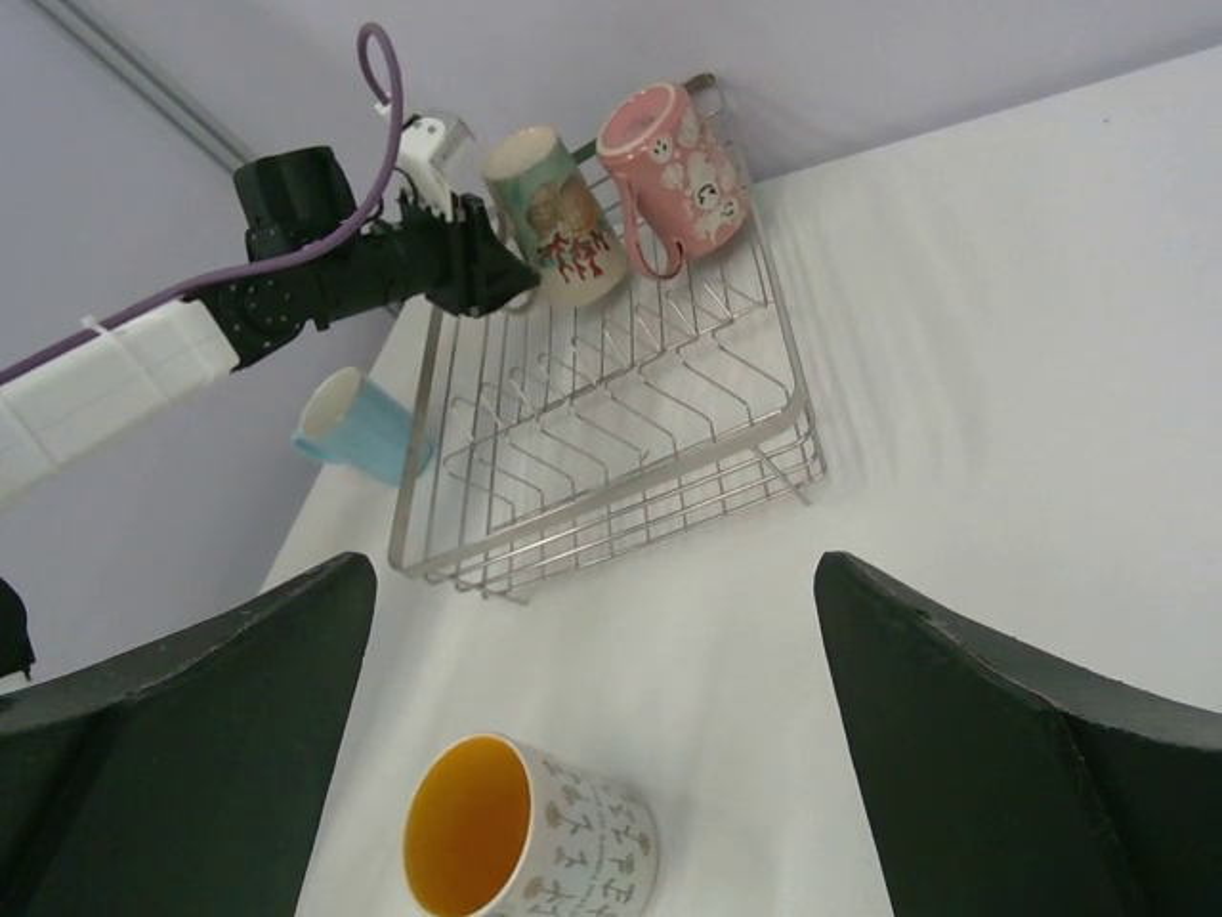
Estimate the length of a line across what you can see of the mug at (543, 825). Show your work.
Real size ≈ 13.6 cm
Endpoints: (405, 825), (653, 825)
Apparent size = 653 - 405 = 248 px
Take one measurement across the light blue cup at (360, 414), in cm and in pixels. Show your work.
Real size ≈ 8.3 cm
Endpoints: (344, 464), (371, 382)
Apparent size = √((371 - 344)² + (464 - 382)²) = 86 px
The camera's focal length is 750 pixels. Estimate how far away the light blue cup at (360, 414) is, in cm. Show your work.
Depth = focal length × real size / apparent size = 750 × 8.3 / 86 = 72.4 cm
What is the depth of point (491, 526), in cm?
65.2
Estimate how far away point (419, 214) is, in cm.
54.8
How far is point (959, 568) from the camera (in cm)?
41.2
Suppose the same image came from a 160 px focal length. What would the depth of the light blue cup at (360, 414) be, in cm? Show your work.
Depth = focal length × real size / apparent size = 160 × 8.3 / 86 = 15.4 cm
